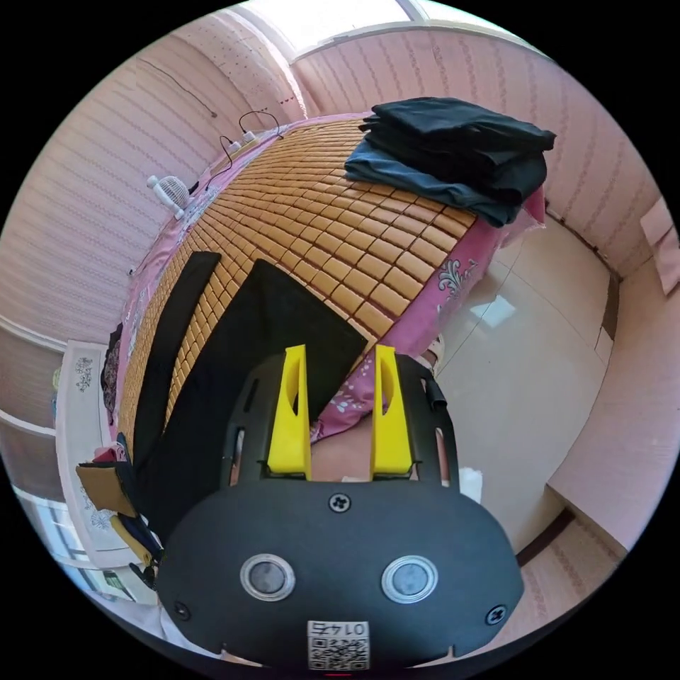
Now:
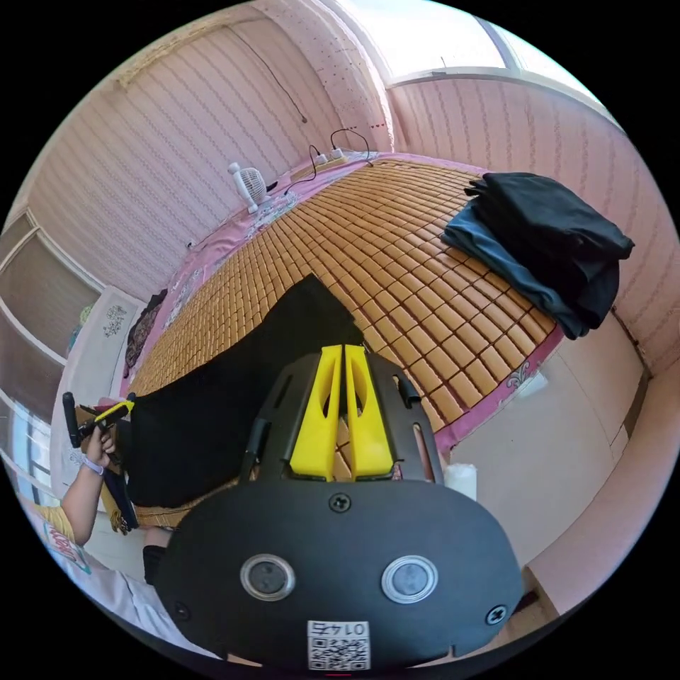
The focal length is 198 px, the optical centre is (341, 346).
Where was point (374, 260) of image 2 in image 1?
[286, 216]
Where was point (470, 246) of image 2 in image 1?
[370, 172]
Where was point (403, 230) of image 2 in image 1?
[311, 182]
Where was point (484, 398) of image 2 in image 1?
[412, 302]
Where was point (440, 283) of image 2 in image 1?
[348, 214]
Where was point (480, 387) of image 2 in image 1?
[405, 293]
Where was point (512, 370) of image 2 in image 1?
[435, 268]
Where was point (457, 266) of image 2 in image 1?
[363, 195]
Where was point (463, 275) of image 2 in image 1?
[369, 200]
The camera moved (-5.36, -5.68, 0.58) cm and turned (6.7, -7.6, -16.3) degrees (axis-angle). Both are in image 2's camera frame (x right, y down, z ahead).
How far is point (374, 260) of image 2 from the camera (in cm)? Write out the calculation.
Match in image 1: (286, 216)
Lens distortion: too large to triangulate
Estimated depth ≈ 34.6 cm
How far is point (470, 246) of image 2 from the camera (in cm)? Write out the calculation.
Match in image 1: (370, 172)
Lens distortion: too large to triangulate
Estimated depth ≈ 25.0 cm
